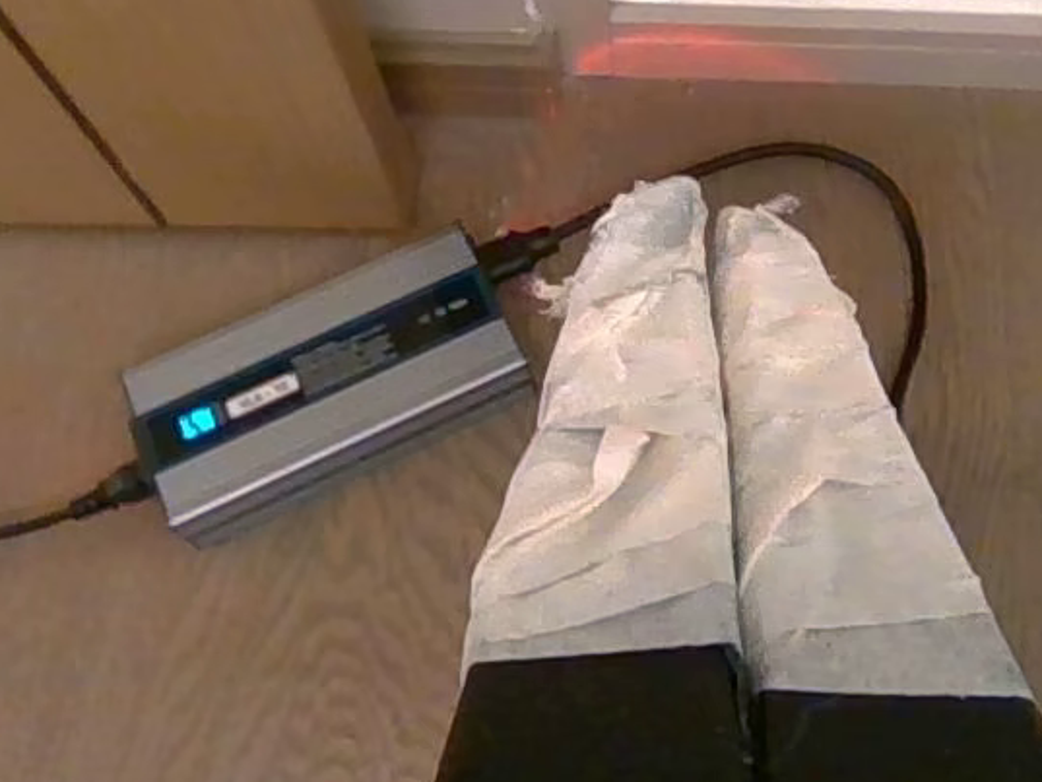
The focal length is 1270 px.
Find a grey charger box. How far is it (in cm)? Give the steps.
Pixel: (379, 358)
Edges: (143, 469), (499, 310)
Size in pixels = √((499 - 143)² + (469 - 310)²) = 390 px
True size ≈ 22.7 cm
Depth = focal length · true size / size in pixels = 1270 · 22.7 / 390 = 73.9 cm
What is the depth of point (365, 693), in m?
0.726
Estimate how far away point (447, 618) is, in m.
0.741
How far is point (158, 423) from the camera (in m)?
0.745
